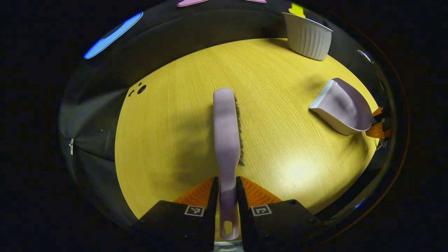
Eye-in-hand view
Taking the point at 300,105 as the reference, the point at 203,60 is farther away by 10.0 cm.
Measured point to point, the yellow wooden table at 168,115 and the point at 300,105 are 30.0 cm apart.
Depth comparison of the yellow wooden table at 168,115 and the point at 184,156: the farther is the yellow wooden table at 168,115.
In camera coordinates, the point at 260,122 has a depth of 19.8 cm.
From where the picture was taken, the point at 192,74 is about 27.7 cm away.
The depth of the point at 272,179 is 15.8 cm.
